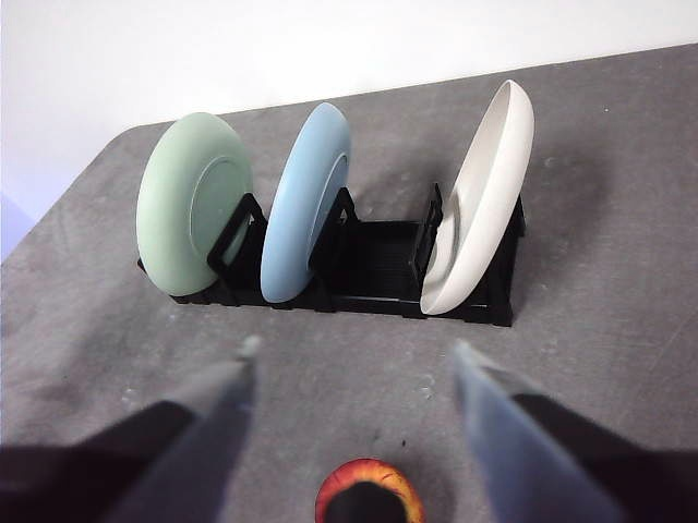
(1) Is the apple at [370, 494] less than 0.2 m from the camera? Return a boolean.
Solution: False
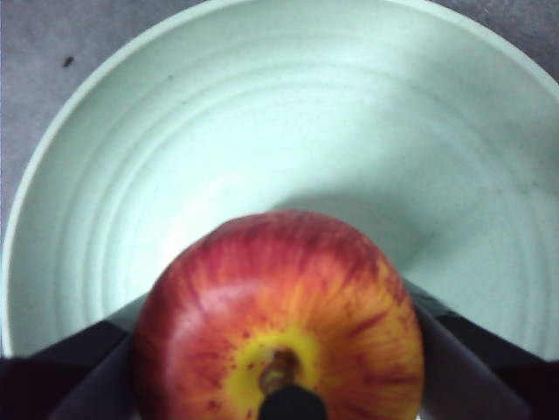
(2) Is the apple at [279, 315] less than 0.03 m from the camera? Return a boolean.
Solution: False
